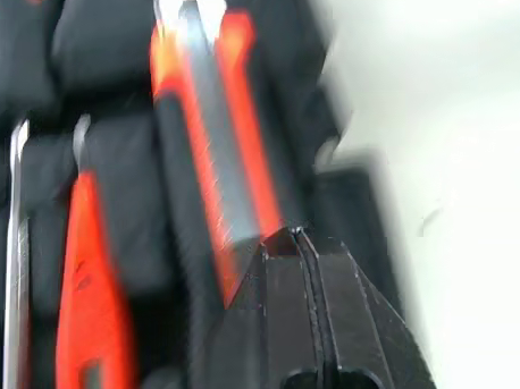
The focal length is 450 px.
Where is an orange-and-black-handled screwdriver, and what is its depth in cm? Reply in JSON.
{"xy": [94, 348], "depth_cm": 10.4}
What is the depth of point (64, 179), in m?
0.124
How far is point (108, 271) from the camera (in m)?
0.113
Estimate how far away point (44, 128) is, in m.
0.136
